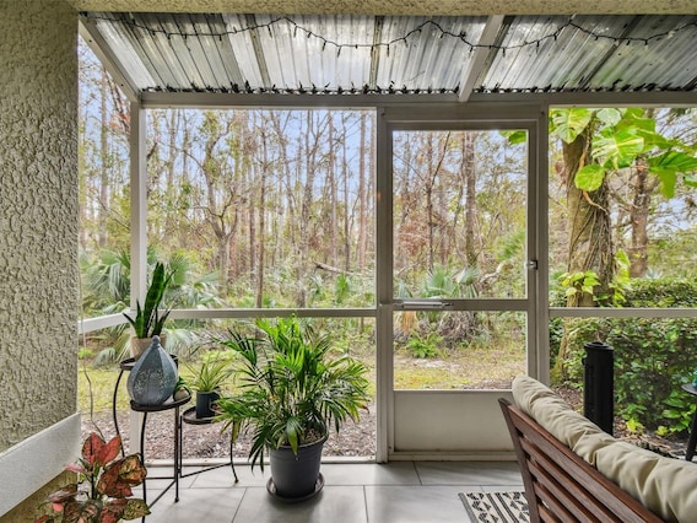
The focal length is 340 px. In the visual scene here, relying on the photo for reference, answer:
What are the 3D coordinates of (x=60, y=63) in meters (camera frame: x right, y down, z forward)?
(-1.29, -0.89, 1.53)

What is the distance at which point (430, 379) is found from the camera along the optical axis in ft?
8.01

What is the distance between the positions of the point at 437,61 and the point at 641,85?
4.76 ft

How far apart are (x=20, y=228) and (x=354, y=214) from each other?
1854 millimetres

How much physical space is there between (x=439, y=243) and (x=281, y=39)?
1.63 m

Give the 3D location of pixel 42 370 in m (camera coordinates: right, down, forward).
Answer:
(-1.28, 0.45, 1.43)

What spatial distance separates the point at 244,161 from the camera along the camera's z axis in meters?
2.62

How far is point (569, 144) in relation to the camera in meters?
2.88

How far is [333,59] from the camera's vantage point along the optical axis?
6.75 ft

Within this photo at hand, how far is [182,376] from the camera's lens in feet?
8.10

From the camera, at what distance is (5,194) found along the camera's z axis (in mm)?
1295

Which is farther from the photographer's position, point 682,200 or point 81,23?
point 682,200

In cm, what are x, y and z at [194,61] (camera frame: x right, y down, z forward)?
(-95, -124, 210)

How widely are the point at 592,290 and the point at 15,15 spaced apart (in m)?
3.77

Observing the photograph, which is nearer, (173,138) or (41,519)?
(41,519)

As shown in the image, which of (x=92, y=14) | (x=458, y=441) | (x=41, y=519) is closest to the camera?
(x=41, y=519)

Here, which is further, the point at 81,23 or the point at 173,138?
the point at 173,138

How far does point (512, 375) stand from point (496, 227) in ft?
3.55

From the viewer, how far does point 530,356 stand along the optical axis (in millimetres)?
2382

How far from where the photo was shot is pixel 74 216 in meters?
1.62

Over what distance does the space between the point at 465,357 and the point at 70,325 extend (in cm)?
236

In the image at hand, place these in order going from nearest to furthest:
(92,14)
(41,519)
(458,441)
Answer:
1. (41,519)
2. (92,14)
3. (458,441)

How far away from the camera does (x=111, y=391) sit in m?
2.58
